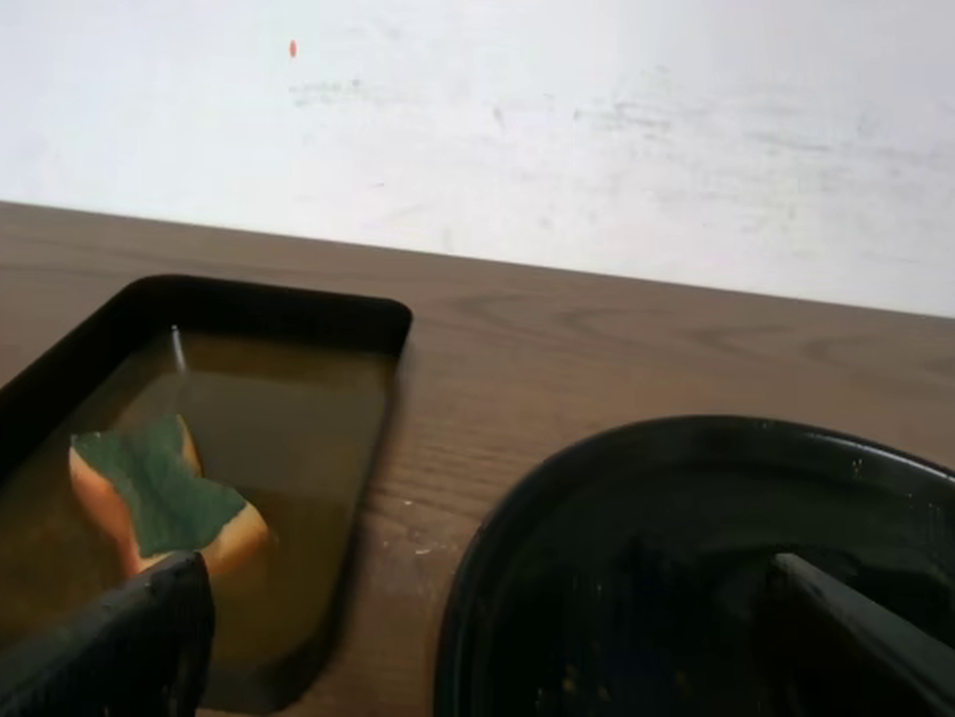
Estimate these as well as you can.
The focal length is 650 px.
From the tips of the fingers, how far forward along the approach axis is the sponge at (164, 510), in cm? 14.4
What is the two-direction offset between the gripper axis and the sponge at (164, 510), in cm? left by 13.5, down by 10.4
